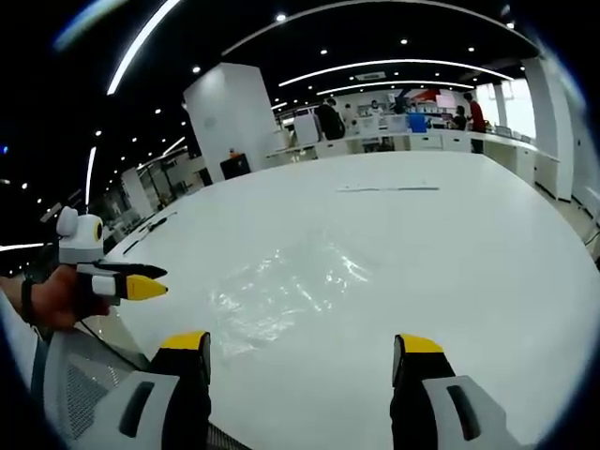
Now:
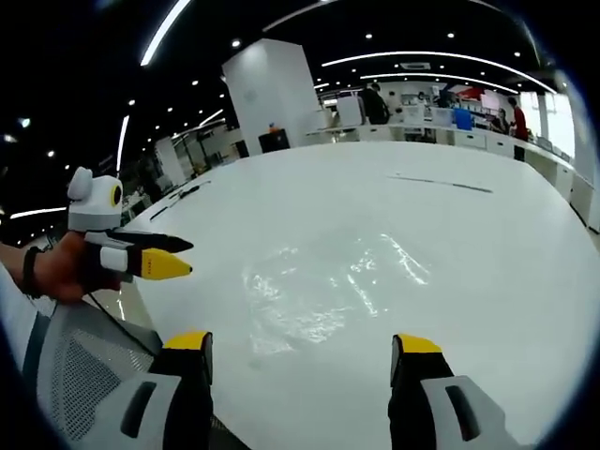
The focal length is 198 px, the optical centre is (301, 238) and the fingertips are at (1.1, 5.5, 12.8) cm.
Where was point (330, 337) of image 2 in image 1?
[282, 335]
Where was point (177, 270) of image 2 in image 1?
[155, 291]
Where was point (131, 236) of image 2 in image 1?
[114, 267]
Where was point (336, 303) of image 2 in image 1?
[287, 307]
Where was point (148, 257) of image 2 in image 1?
[132, 282]
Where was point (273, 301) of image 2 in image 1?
[235, 312]
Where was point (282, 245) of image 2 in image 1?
[244, 262]
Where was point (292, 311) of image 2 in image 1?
[251, 318]
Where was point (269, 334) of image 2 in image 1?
[234, 339]
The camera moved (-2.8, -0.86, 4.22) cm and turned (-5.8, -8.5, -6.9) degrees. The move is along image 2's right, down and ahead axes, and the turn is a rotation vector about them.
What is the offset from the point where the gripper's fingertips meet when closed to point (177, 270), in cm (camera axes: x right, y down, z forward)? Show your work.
Same point in image 1: (155, 291)
Lens distortion: too large to triangulate
Depth ≈ 14.9 cm
Right of the camera ≈ -11.0 cm
Down from the camera ≈ 2.8 cm
Offset = (right, down, depth) − fingertips = (-11.0, 2.8, 14.9) − (1.1, 5.5, 12.8) = (-12.1, -2.7, 2.1) cm
Between the fingers? no
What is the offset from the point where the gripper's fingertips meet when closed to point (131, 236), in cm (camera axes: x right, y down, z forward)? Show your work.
Same point in image 1: (114, 267)
Lens distortion: too large to triangulate
Depth ≈ 19.8 cm
Right of the camera ≈ -23.4 cm
Down from the camera ≈ -0.2 cm
Offset = (right, down, depth) − fingertips = (-23.4, -0.2, 19.8) − (1.1, 5.5, 12.8) = (-24.5, -5.7, 7.0) cm
Between the fingers? no
